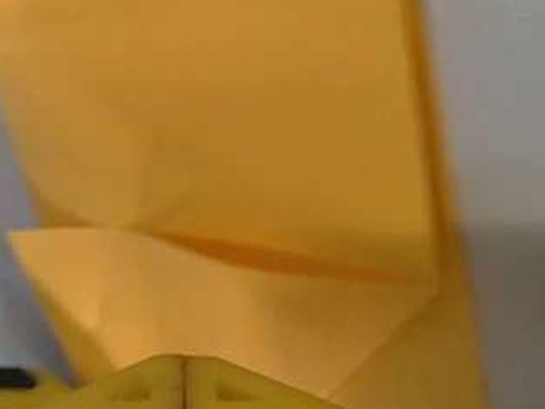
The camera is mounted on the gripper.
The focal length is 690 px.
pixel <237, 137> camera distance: 103 millimeters
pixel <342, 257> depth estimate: 98 millimeters
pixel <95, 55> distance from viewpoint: 119 millimeters
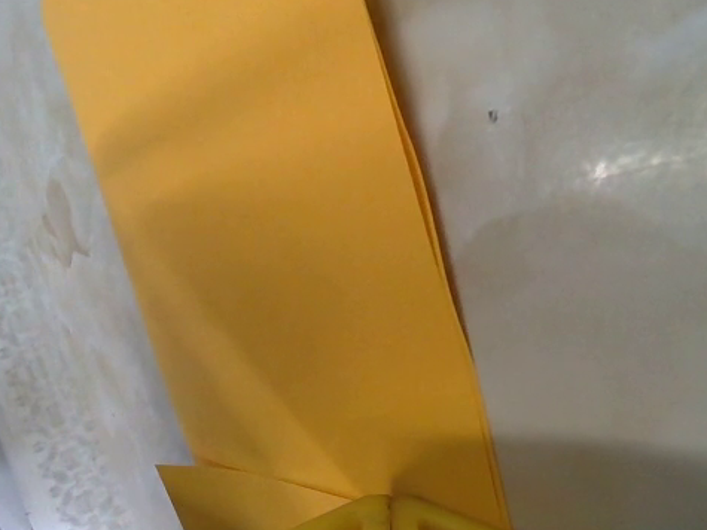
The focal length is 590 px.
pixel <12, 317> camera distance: 332 millimeters
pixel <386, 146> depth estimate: 72 millimeters
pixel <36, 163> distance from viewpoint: 200 millimeters
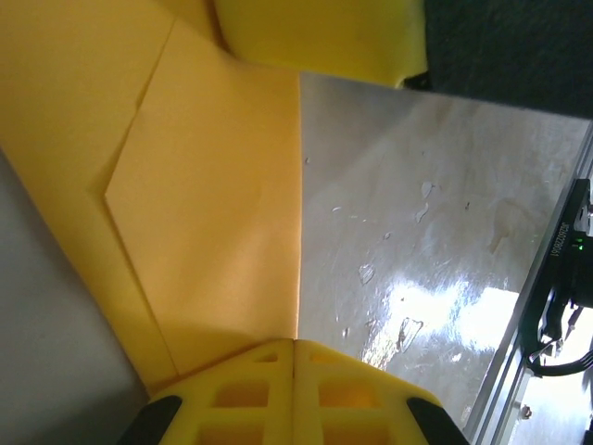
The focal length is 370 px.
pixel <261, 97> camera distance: 78 millimeters
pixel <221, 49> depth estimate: 71 millimeters
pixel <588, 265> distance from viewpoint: 294 millimeters
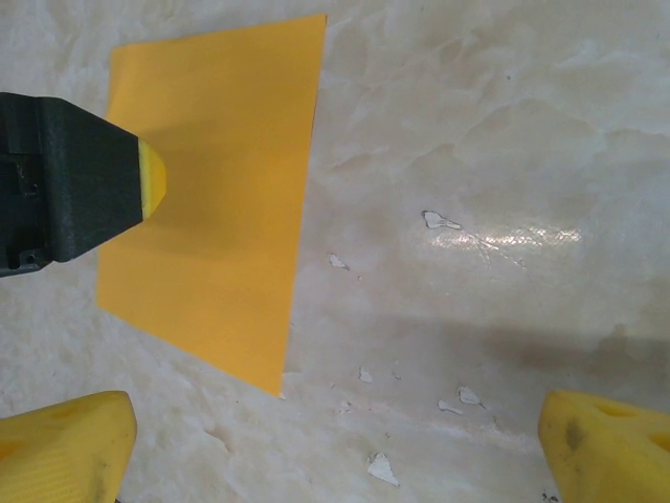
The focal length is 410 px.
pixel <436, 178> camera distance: 169 millimeters
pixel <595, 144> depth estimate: 138 millimeters
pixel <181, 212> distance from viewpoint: 262 millimeters
